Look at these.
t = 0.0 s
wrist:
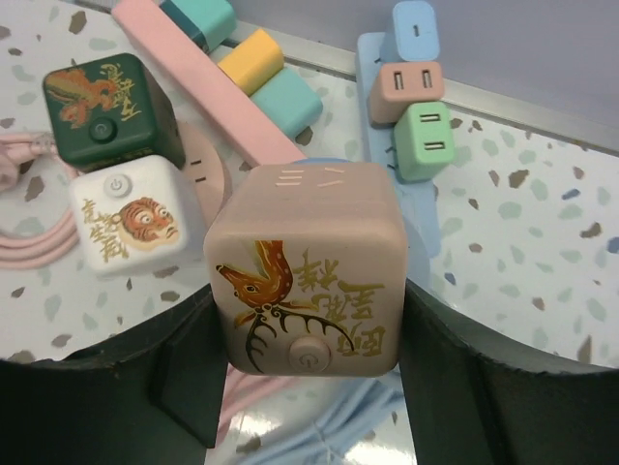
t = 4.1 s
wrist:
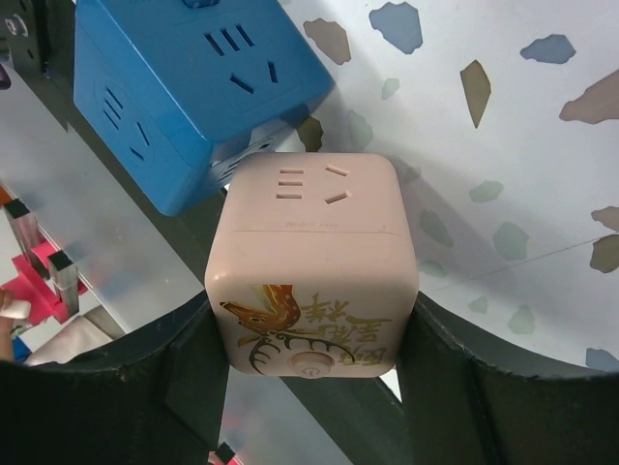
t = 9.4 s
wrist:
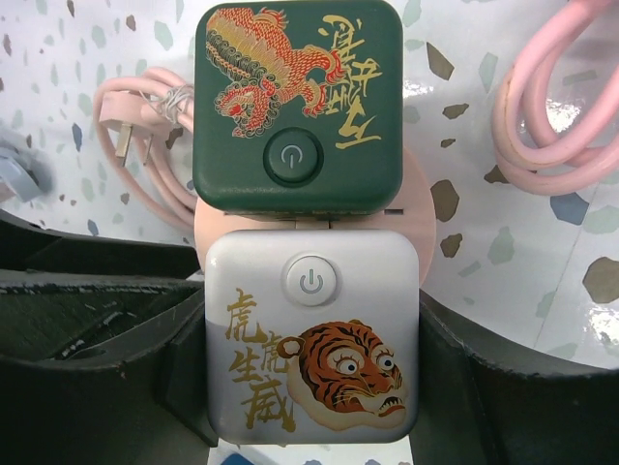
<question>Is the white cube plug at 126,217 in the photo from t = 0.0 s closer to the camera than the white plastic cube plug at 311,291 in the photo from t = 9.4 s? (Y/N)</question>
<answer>N.</answer>
